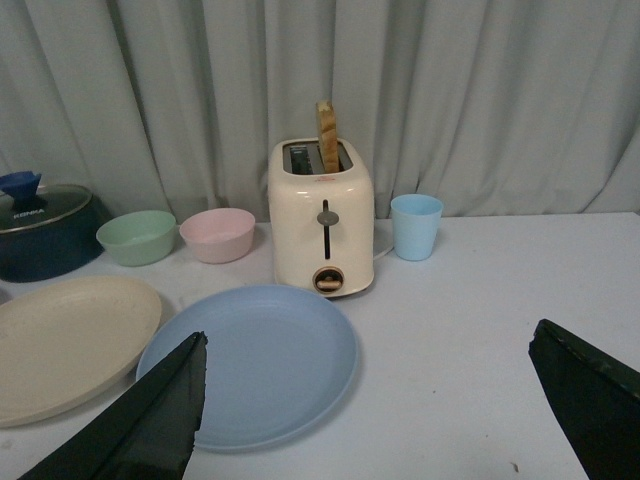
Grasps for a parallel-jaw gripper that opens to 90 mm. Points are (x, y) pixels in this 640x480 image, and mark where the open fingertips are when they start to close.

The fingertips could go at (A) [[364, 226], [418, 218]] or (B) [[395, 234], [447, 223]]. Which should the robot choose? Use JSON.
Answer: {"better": "B", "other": "blocked"}

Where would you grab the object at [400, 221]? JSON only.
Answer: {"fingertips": [[384, 224], [444, 225]]}

